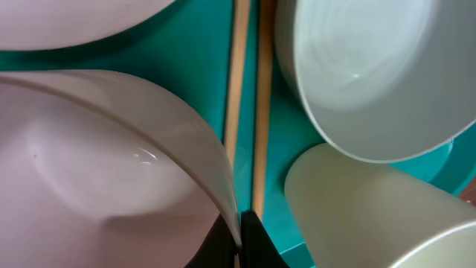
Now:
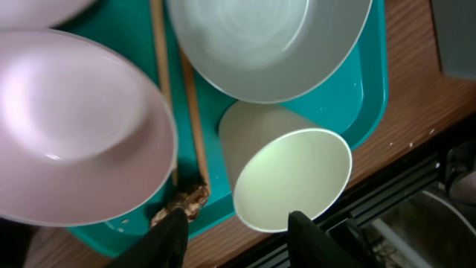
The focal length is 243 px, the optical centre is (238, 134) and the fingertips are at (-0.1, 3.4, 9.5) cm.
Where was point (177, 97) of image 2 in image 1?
[243, 141]
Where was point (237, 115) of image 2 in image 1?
[318, 167]
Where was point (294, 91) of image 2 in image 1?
[409, 151]
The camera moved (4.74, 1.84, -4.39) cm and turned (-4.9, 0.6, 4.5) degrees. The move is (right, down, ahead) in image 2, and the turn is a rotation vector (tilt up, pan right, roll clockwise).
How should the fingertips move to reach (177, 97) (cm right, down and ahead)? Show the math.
Same point in image 1: (243, 141)
Lens distortion: small
With the camera's turn undone = (243, 141) rotated by (4.9, -0.6, -4.5) degrees = (240, 120)
Disparity in x = 240 - 177 = 63 px
Pixels from centre = 240 - 238 = 2 px
Depth = (focal length · move right - pixels from centre · move ahead) / disparity = (243 · 4.74 - 2 · (-4.39)) / 63 = (1151.82 - (-8.78)) / 63 = 1160.6 / 63 = 18.4 cm
Right of the camera = (x - centre x) · depth / focal length = (177 - 238) · 18.4 / 243 = -4.6 cm
Down from the camera = (y - centre y) · depth / focal length = (97 - 134) · 18.4 / 243 = -2.8 cm
From the fingertips = (right, down, depth) - fingertips = (-4.6, -2.8, 18.4) - (-0.1, 3.4, 9.5) = (-4.5, -6.2, 8.9) cm
Would the fingertips close on that exact spot? no
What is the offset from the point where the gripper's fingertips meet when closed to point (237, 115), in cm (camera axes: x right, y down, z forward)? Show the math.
Same point in image 1: (318, 167)
Lens distortion: small
With the camera's turn undone = (318, 167) rotated by (4.9, -0.6, -4.5) degrees = (316, 140)
Disparity in x = 316 - 237 = 79 px
Pixels from centre = 316 - 238 = 78 px
Depth = (focal length · move right - pixels from centre · move ahead) / disparity = (243 · 4.74 - 78 · (-4.39)) / 79 = (1151.82 - (-342.42)) / 79 = 1494.24 / 79 = 18.9 cm
Right of the camera = (x - centre x) · depth / focal length = (237 - 238) · 18.9 / 243 = -0.1 cm
Down from the camera = (y - centre y) · depth / focal length = (115 - 134) · 18.9 / 243 = -1.5 cm
From the fingertips = (right, down, depth) - fingertips = (-0.1, -1.5, 18.9) - (-0.1, 3.4, 9.5) = (0.0, -4.9, 9.4) cm
Would the fingertips close on that exact spot? no
